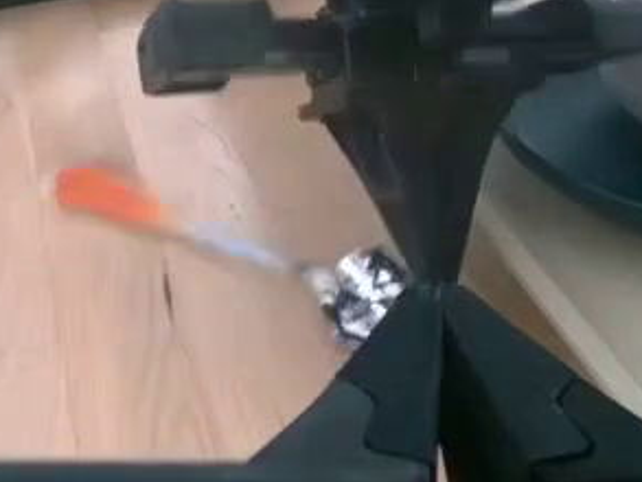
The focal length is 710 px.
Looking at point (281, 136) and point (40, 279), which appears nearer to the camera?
point (40, 279)

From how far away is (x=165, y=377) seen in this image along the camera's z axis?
0.265 meters

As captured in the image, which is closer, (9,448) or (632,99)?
(9,448)

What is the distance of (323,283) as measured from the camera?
11.43 inches

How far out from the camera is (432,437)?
0.209 feet

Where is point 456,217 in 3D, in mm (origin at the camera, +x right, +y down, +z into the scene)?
(48, -8, 244)

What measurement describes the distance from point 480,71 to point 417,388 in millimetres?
178

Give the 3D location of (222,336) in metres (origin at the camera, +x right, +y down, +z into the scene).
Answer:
(-0.037, 0.036, 0.275)

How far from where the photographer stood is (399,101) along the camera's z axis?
224 mm

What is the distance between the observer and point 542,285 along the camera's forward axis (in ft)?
0.831

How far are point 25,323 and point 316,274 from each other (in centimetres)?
11.5

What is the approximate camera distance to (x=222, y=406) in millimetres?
255

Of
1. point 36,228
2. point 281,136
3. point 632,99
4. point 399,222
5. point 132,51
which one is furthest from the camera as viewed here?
point 132,51

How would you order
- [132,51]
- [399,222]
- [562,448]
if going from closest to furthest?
[562,448]
[399,222]
[132,51]

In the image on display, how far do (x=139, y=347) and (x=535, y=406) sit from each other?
226mm

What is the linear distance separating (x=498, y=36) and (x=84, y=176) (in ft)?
0.687

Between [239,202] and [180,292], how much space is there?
0.184ft

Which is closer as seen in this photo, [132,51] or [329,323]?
[329,323]

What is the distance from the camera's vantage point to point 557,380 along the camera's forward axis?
73 millimetres

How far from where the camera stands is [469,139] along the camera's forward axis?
23.7cm

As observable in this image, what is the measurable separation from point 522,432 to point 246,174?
0.941 ft

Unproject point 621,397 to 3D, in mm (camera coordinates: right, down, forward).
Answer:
(95, 50, 220)

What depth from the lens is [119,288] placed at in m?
0.296
